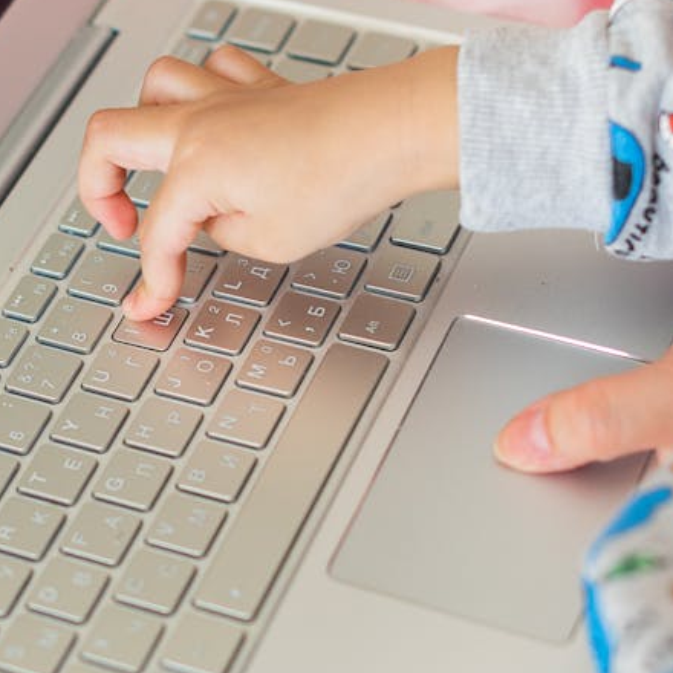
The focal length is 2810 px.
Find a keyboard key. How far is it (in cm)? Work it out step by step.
Location: (291, 484)
Endpoints: (221, 614), (361, 354)
Apparent size = sqrt((361 - 221)^2 + (614 - 354)^2) = 295 px
True size: about 8.6 cm
Distance = focal length * true size / apparent size = 2810 * 8.6 / 295 = 81.9 cm
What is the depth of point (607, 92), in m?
0.799
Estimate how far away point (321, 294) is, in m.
0.873
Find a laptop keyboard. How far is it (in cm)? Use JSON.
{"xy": [83, 525], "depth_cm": 81.3}
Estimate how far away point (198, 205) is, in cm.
84.1
